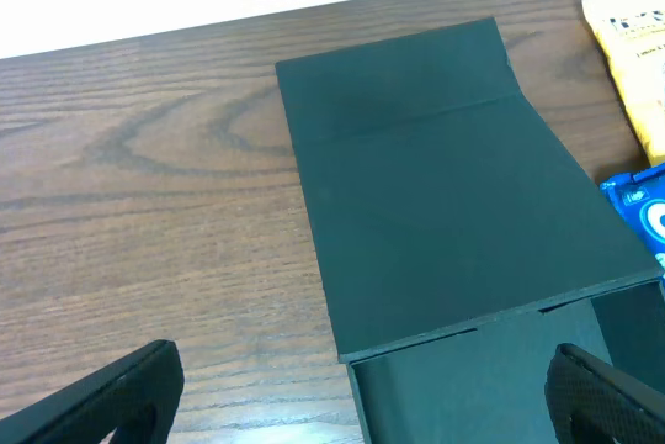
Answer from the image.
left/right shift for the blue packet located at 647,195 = right by 21.5 cm
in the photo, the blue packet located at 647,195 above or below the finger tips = above
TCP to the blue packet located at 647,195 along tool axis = 20.7 cm
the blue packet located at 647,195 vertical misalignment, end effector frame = down by 4.1 cm
